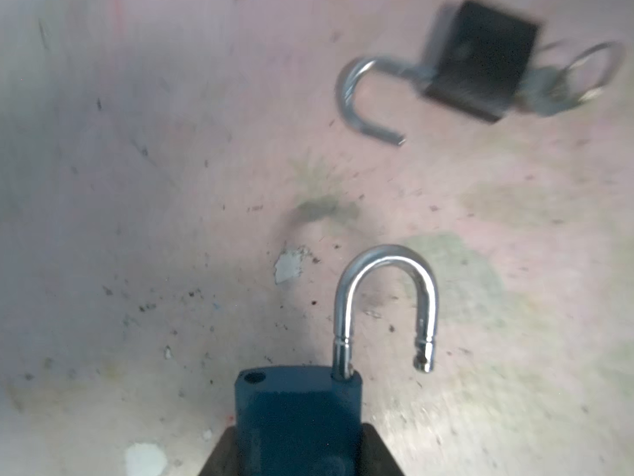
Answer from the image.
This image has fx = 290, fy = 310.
camera range to the blue padlock @ (297, 418) ... 8 centimetres
the spot at pixel (523, 56) depth value ... 11 centimetres
the spot at pixel (264, 156) distance from viewpoint ... 12 centimetres
